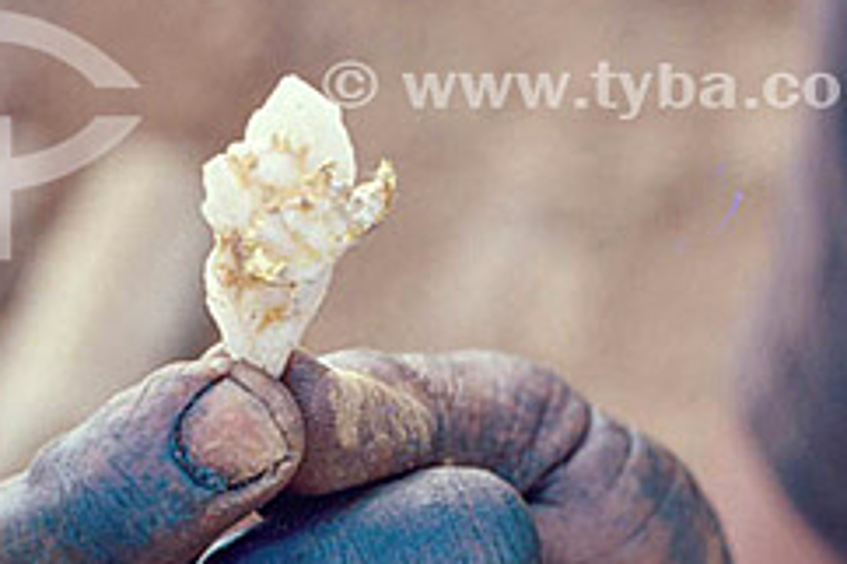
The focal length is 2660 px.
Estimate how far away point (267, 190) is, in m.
0.36
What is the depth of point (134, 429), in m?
0.34
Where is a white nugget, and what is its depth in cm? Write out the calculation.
Pixel: (285, 222)
Edges: (250, 359), (316, 92)
Apparent span = sqrt((316 - 250)^2 + (359 - 92)^2) = 275 px
Actual span ≈ 3.7 cm
Depth = focal length * actual span / apparent span = 2660 * 3.7 / 275 = 35.8 cm
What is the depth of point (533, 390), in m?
0.39
